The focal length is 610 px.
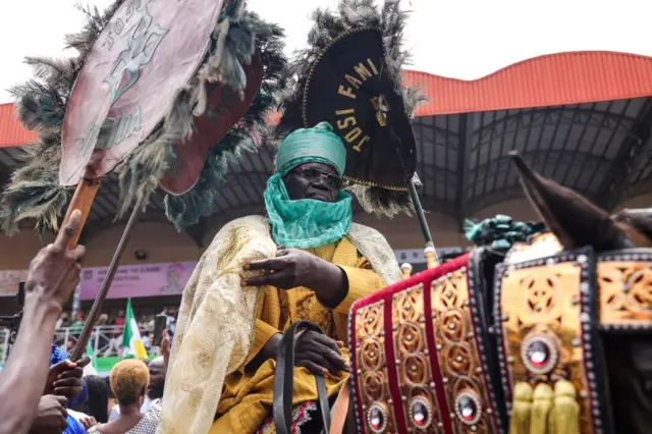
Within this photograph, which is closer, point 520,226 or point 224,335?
point 520,226

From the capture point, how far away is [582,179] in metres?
19.0

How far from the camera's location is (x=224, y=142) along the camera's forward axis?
2902mm

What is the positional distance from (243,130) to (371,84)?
65 centimetres

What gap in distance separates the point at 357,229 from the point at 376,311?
1239mm

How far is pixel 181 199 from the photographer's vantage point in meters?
2.90

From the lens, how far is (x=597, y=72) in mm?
12062

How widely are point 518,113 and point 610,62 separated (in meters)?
2.99

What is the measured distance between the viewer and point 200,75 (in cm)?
189

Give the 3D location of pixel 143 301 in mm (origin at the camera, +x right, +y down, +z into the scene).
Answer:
(-6544, 3008, 21844)

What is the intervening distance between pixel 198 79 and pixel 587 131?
52.9ft

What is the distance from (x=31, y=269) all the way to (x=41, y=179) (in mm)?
1002

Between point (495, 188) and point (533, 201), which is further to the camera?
point (495, 188)

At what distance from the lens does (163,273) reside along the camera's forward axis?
20.2 m

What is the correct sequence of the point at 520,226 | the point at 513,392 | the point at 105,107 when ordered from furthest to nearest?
the point at 105,107
the point at 520,226
the point at 513,392

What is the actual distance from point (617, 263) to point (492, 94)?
12652 millimetres

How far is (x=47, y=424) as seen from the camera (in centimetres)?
219

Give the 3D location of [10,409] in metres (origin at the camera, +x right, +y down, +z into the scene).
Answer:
(-0.73, 0.44, 1.41)

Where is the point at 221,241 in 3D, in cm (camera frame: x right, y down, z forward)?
(-40, 10, 236)

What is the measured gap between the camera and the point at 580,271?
3.30 feet

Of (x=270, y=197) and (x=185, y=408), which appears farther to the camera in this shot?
(x=270, y=197)

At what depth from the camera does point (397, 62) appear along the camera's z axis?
9.53 ft

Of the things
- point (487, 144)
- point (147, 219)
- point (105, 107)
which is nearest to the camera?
point (105, 107)
